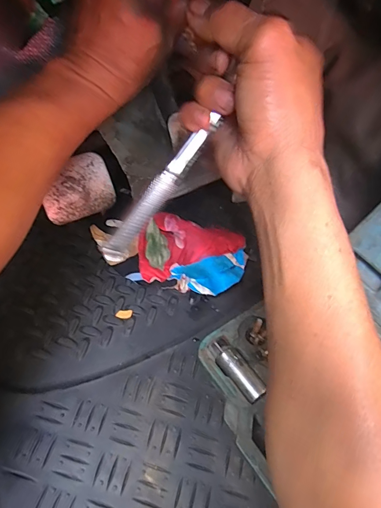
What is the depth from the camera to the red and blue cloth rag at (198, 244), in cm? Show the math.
Edges: (137, 244), (245, 265)
Physical size across the line of sight ≈ 12.2 cm
Size in the image = √((245 - 137)² + (265 - 244)²) = 110 px
Focal length ≈ 350 px
Depth = focal length × physical size / size in the image = 350 × 12.2 / 110 = 38.8 cm
